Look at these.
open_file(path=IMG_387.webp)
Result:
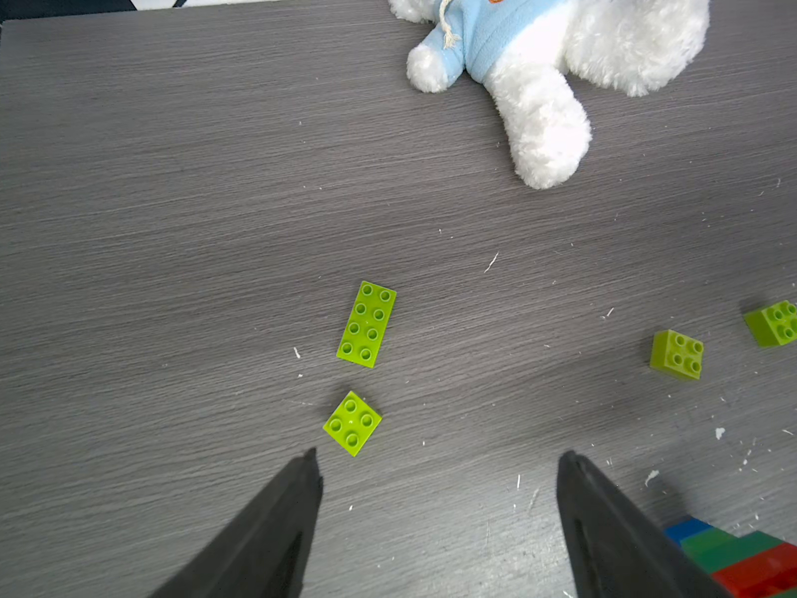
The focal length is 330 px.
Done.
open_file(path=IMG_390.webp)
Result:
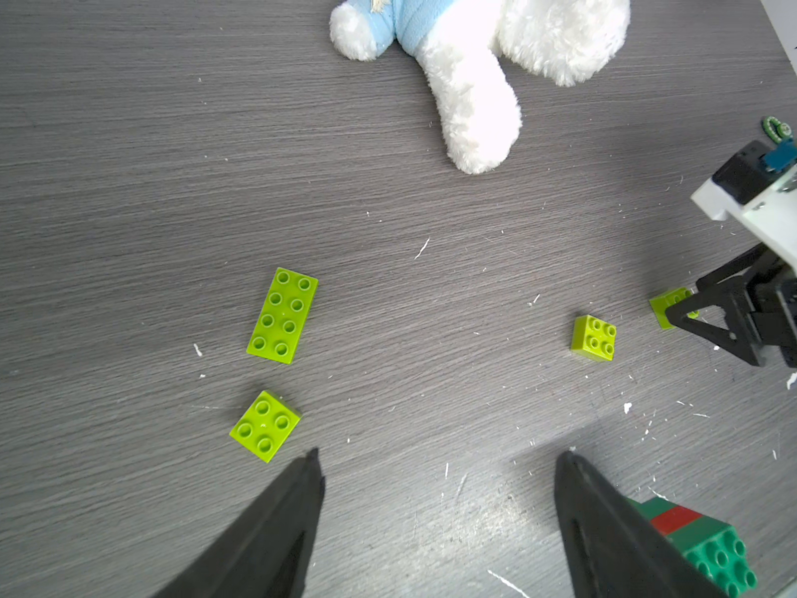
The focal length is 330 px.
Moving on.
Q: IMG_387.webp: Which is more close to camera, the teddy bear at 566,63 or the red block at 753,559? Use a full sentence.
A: Measured from the camera, the closer of the teddy bear at 566,63 and the red block at 753,559 is the red block.
